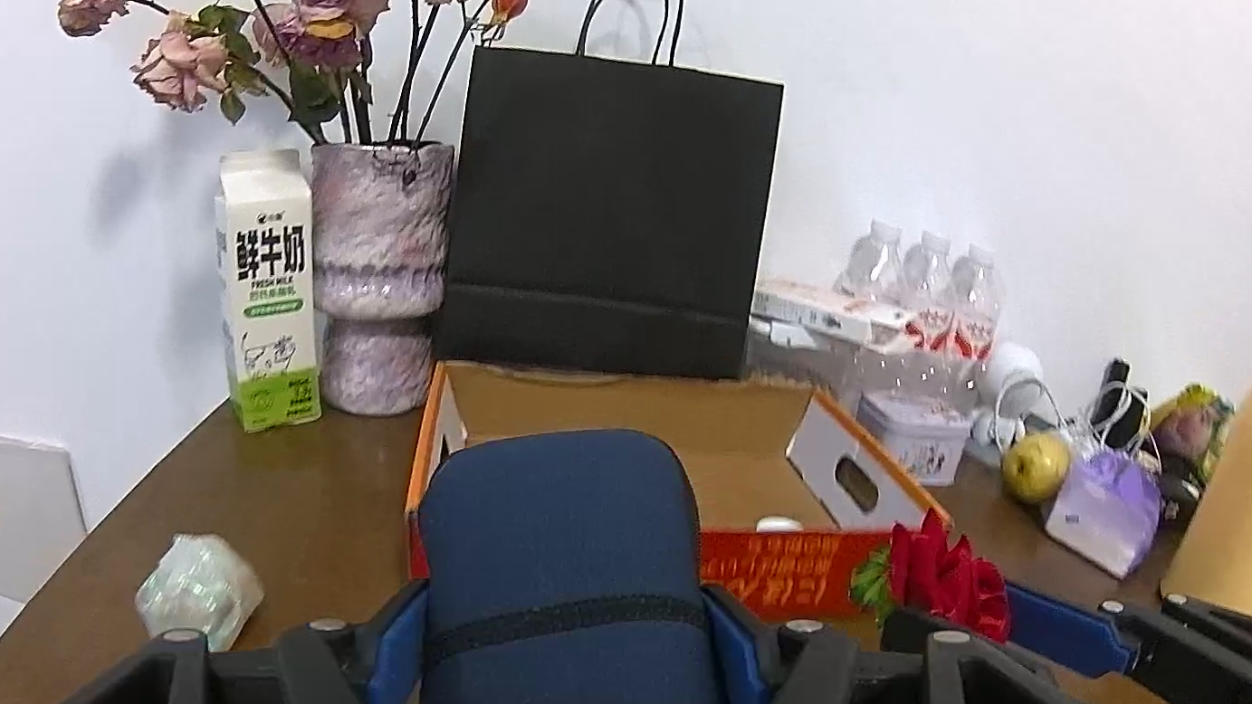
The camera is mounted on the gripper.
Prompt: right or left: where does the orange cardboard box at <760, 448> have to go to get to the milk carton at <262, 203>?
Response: left

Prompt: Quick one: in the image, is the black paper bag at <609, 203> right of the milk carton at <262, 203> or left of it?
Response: right

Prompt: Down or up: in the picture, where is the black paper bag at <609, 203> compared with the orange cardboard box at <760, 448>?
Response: up

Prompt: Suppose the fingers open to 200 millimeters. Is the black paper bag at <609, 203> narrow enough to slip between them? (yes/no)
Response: no

